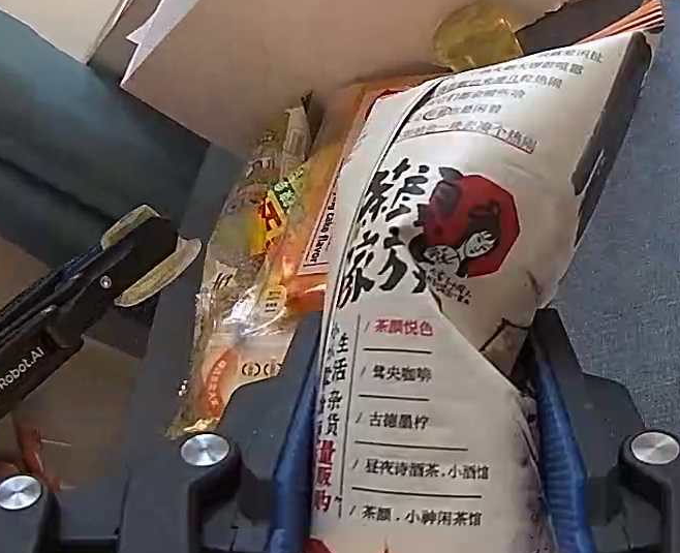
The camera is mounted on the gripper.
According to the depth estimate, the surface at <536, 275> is 9.7 centimeters from the camera.
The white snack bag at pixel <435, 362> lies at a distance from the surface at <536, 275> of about 2.3 centimeters.
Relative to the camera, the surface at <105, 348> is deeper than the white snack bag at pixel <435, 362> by 100.6 centimeters.
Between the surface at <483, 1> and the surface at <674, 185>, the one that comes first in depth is the surface at <674, 185>.
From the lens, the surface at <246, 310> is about 28.6 centimeters away.
